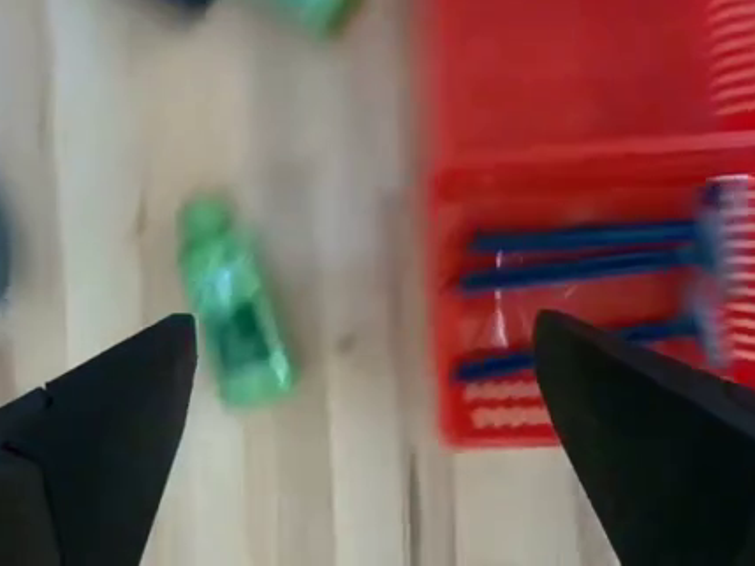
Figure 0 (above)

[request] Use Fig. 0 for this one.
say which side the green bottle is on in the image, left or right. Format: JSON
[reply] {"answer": "left"}
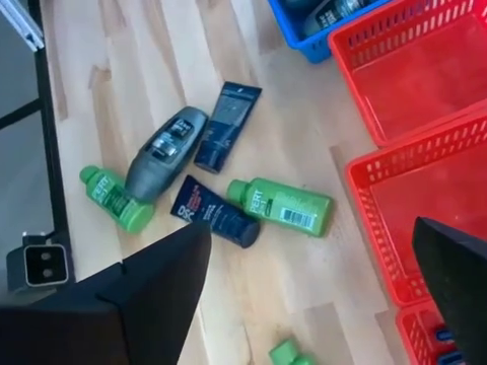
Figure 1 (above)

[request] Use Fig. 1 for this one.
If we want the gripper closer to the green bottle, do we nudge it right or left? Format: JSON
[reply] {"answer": "left"}
